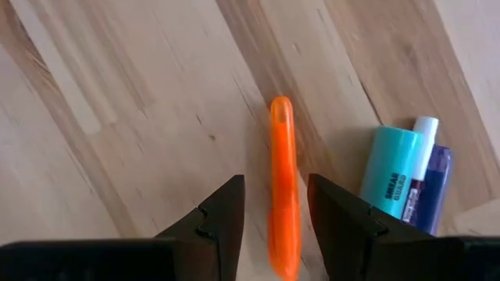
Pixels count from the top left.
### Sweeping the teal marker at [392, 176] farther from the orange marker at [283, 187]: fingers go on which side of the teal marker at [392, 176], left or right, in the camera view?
left

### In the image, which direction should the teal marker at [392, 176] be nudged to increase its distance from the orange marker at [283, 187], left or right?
right

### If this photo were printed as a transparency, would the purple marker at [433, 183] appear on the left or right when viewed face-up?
right

